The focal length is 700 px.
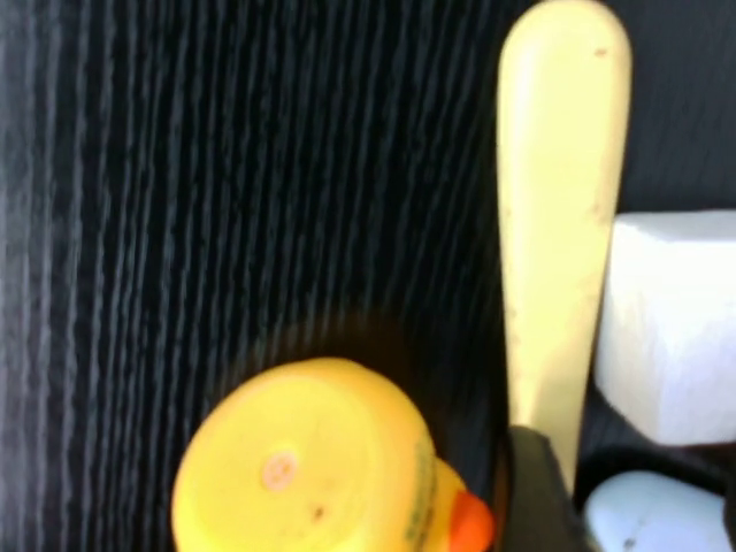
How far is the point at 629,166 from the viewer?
0.437 ft

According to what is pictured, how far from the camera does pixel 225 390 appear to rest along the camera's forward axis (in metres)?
0.136

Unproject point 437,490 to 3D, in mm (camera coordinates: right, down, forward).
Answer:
(12, 34, 118)

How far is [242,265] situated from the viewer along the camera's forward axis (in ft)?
0.427

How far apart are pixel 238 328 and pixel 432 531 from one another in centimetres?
5.1

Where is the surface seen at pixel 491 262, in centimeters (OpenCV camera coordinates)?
(2.4, -0.5, 13.3)

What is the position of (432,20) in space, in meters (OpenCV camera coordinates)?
(0.012, -0.047, 0.121)

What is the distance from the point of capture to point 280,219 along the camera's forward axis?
128 mm

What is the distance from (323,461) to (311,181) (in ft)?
0.163

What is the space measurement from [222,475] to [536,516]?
54 millimetres

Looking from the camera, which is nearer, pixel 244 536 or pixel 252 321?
pixel 244 536

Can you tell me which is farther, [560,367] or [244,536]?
[560,367]

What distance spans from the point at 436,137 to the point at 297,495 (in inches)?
2.61

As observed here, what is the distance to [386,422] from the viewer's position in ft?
0.369

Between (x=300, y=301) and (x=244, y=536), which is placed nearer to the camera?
(x=244, y=536)

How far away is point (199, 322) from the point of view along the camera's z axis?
0.435ft

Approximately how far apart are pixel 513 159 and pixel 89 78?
0.075 meters

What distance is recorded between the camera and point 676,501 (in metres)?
0.139

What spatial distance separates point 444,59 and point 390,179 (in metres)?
0.023

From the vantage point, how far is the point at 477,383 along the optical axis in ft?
0.455

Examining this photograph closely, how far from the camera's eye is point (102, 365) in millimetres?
135
